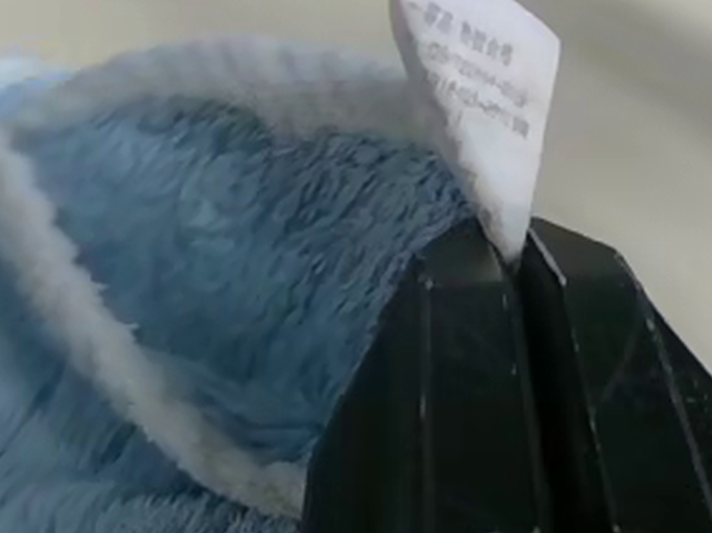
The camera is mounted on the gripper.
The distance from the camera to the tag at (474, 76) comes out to 92 millimeters.
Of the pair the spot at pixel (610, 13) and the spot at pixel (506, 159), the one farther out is the spot at pixel (610, 13).
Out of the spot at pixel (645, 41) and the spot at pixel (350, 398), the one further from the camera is the spot at pixel (645, 41).
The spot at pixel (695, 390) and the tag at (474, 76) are 38 millimeters apart.
